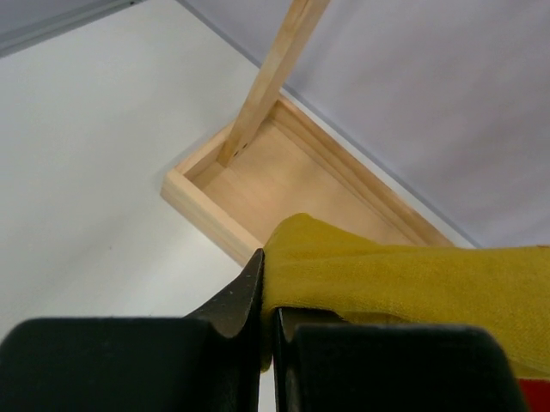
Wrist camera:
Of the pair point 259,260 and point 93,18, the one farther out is point 93,18.
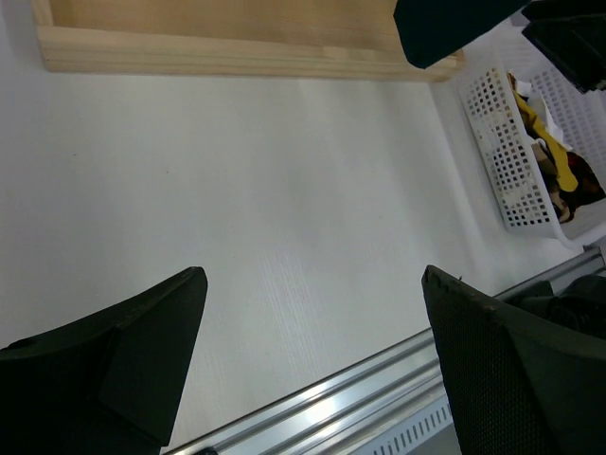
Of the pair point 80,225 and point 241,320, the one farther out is point 241,320.
